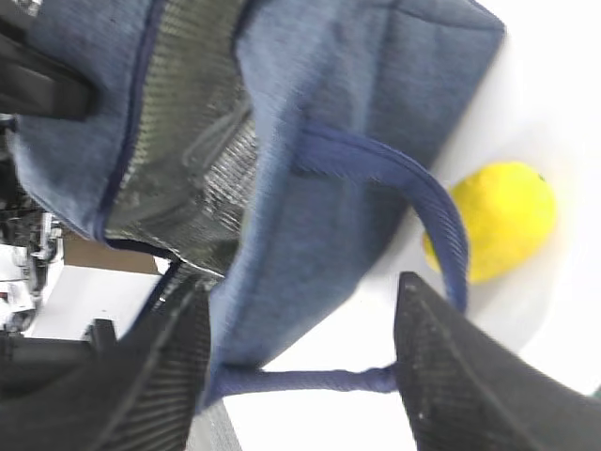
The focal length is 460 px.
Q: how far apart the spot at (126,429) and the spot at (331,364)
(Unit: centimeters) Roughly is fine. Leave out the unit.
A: 32
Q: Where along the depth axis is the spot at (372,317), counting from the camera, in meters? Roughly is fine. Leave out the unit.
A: 0.34
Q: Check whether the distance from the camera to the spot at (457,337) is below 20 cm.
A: yes
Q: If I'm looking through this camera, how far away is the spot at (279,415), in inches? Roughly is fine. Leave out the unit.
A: 16
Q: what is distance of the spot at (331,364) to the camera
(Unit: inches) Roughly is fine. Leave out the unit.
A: 14
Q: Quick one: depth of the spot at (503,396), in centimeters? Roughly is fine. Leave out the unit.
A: 7
